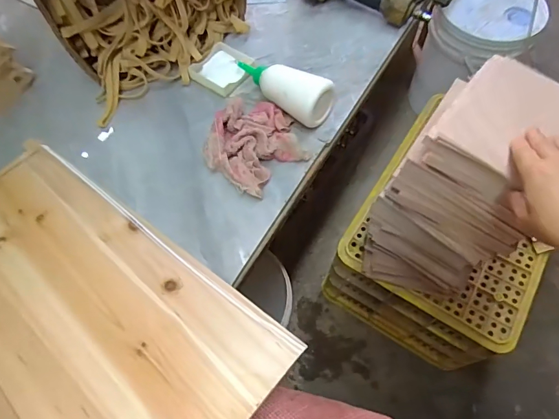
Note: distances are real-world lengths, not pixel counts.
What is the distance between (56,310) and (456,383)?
984 mm

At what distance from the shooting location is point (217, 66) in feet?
1.96

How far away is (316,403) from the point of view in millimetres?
494

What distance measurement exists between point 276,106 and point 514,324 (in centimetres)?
66.6

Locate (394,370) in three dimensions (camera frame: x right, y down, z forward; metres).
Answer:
(0.303, 0.424, 1.046)

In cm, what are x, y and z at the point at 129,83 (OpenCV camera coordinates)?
(-21.8, -18.4, 57.8)

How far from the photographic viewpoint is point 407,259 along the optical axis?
0.73 m

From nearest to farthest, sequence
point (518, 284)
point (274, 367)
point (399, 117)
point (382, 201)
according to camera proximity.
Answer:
point (274, 367), point (382, 201), point (518, 284), point (399, 117)

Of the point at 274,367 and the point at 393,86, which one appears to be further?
the point at 393,86

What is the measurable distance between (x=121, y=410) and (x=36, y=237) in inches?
8.73

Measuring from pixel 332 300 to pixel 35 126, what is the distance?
2.720ft

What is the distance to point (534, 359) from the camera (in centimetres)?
101.2

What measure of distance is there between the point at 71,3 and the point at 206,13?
18.7 cm

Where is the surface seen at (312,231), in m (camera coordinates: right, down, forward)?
(0.094, 0.064, 1.144)

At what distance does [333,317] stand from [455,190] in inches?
26.36

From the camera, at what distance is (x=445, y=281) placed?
0.70m

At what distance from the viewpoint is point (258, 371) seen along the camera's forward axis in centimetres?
39.2

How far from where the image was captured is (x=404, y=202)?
0.62 metres

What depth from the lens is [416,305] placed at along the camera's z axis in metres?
0.84

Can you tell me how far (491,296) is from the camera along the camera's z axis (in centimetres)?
83.5

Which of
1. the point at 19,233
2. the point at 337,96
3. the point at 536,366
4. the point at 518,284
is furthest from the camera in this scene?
the point at 536,366

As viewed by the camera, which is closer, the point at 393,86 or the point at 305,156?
the point at 305,156

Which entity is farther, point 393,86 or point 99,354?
point 393,86
